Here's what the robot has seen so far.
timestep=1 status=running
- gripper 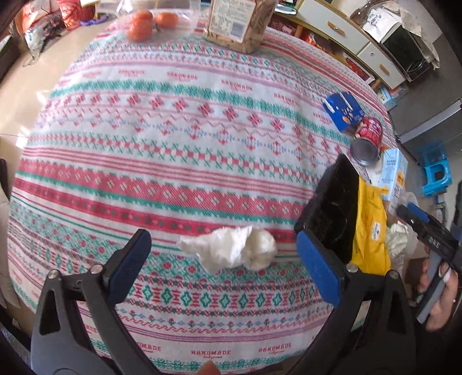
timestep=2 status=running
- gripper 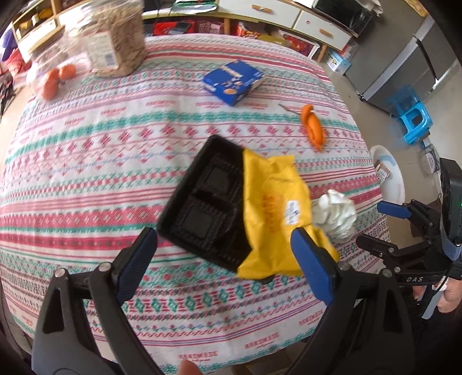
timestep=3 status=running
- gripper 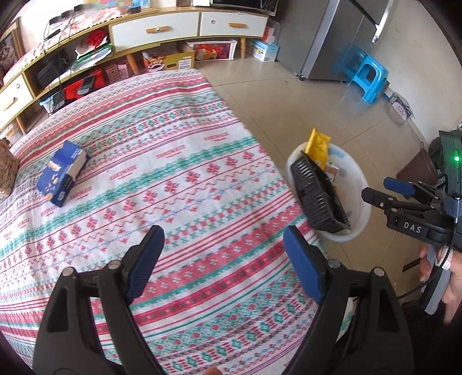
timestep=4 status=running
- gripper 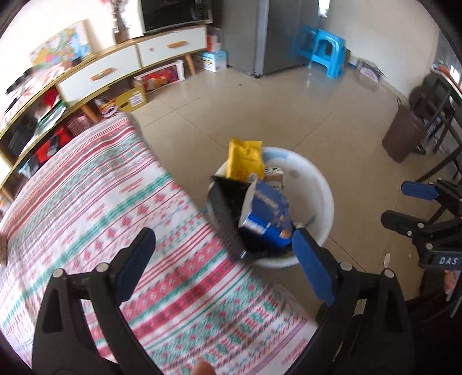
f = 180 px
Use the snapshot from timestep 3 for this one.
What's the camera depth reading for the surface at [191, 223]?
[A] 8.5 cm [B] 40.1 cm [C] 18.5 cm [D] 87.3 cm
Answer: [C] 18.5 cm
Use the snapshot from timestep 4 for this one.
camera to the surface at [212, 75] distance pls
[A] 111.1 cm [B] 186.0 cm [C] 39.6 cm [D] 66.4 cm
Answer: [A] 111.1 cm
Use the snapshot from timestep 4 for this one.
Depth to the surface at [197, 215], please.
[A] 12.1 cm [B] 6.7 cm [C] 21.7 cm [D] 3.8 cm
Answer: [C] 21.7 cm
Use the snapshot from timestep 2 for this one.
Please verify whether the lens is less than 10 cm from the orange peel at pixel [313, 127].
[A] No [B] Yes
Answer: [A] No
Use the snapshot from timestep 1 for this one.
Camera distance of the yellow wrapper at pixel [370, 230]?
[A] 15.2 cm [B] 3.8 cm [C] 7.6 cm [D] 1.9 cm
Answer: [A] 15.2 cm
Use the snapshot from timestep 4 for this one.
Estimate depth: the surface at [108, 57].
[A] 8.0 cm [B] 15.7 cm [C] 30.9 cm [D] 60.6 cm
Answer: [D] 60.6 cm
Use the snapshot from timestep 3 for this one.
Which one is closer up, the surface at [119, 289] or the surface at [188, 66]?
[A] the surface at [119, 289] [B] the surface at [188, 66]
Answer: [A] the surface at [119, 289]
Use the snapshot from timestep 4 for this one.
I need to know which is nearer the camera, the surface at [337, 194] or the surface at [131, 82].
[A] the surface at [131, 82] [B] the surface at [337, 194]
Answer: [B] the surface at [337, 194]
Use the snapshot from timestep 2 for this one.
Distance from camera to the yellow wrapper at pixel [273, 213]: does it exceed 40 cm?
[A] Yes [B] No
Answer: [B] No
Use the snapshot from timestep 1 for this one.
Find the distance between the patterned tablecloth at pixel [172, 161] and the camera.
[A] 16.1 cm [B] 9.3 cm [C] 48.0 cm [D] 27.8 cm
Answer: [A] 16.1 cm
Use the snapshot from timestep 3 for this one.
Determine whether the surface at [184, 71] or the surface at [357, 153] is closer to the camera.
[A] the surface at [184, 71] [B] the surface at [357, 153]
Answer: [A] the surface at [184, 71]
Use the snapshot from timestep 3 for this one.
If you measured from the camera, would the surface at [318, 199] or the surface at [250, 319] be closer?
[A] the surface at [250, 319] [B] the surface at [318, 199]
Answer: [A] the surface at [250, 319]
